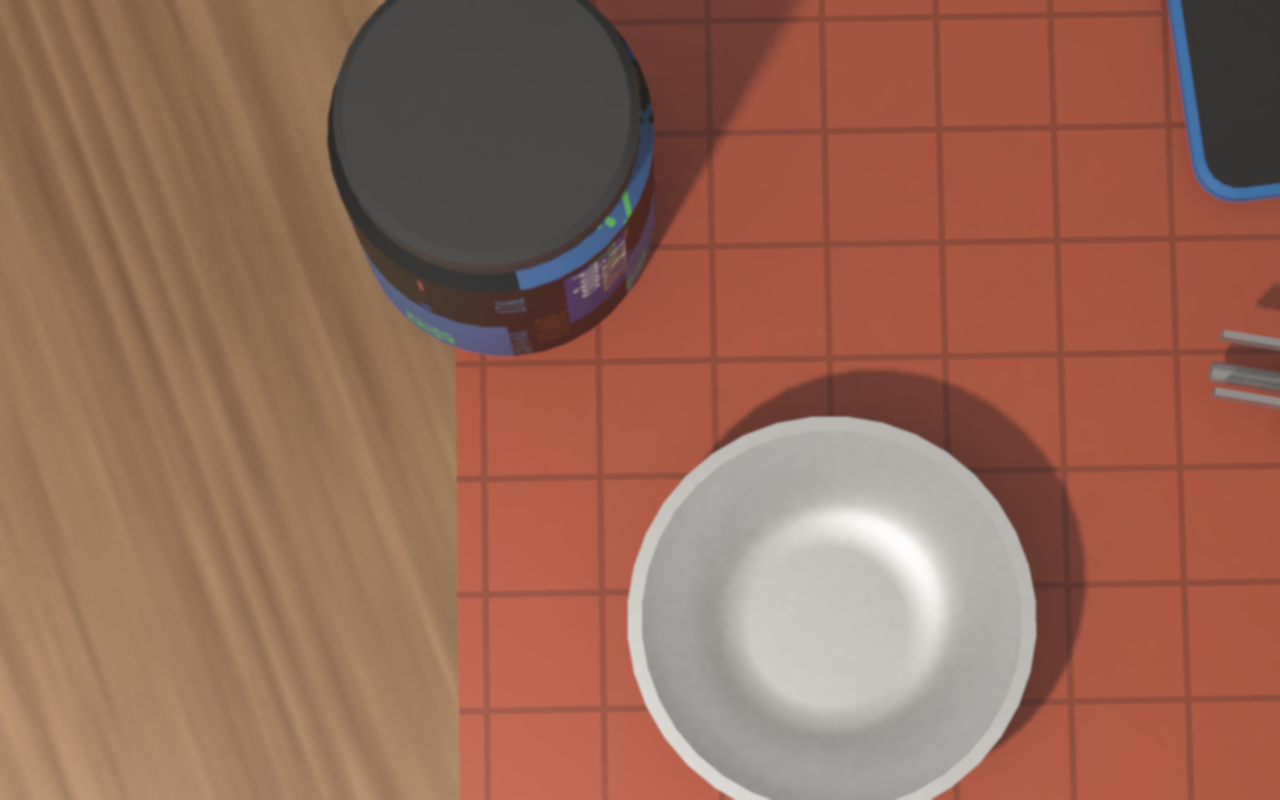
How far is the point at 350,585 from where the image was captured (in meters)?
0.889

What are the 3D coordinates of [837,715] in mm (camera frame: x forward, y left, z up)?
(880, -43, -69)

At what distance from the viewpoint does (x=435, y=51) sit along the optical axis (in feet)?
2.584

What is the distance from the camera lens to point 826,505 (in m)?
0.884

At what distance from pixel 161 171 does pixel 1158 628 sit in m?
0.243

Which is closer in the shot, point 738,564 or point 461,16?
point 461,16

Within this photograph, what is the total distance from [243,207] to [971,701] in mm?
195

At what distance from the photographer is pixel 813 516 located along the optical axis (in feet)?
2.904

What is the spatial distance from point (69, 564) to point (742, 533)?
5.85 inches

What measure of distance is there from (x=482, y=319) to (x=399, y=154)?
0.203 feet

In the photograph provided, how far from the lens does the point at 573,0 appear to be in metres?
0.789

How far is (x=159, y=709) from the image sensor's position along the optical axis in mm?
886

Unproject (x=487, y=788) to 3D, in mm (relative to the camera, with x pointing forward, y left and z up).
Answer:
(882, 33, -85)

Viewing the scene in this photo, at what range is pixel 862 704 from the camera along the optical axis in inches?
34.67

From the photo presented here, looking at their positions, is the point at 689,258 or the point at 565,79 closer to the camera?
the point at 565,79

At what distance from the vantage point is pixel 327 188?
0.901 m

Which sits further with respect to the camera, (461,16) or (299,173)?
(299,173)
